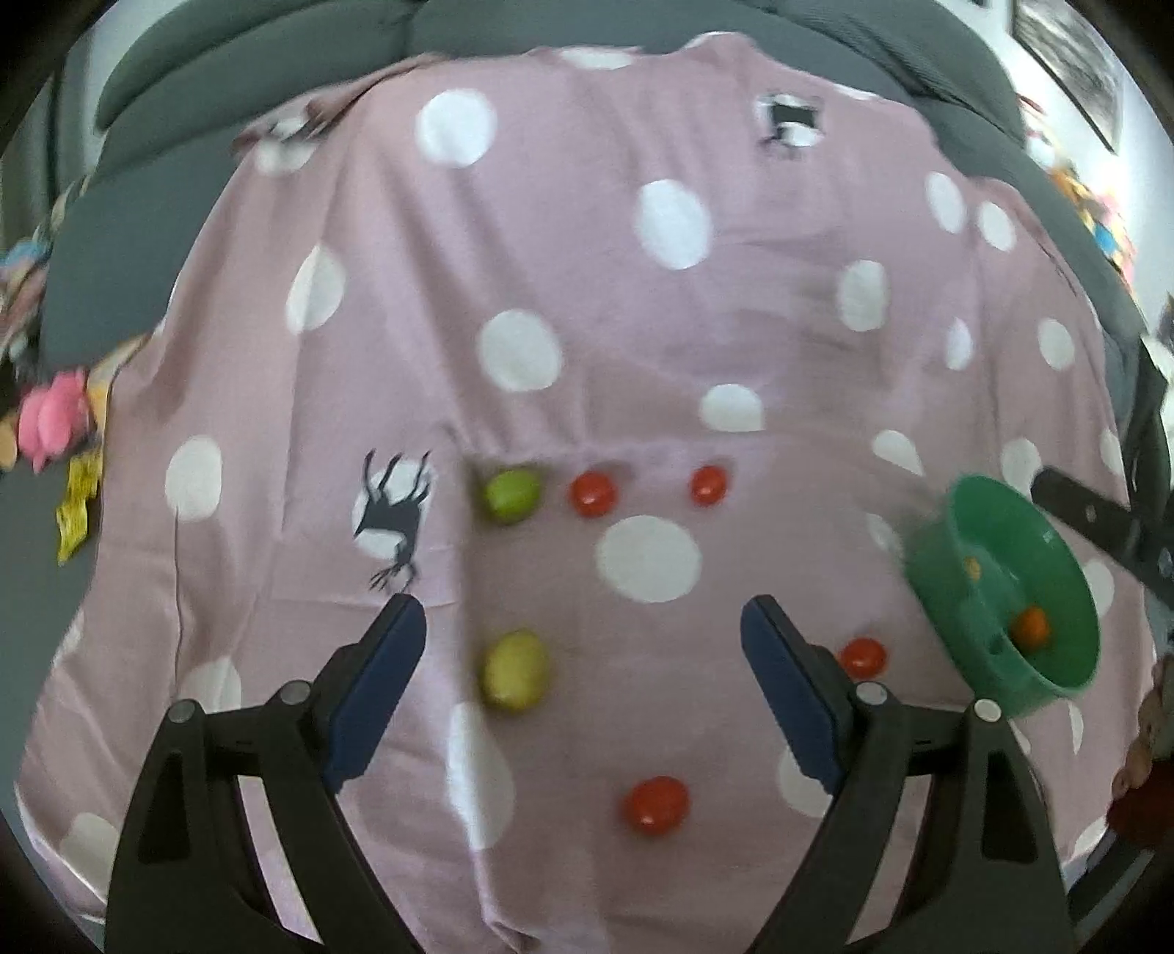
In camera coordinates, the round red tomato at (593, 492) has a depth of 11.8in.
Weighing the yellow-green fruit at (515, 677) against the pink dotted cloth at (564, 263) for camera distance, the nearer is the yellow-green fruit.
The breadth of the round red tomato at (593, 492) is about 1.2in.
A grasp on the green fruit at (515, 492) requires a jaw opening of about 1.5in.
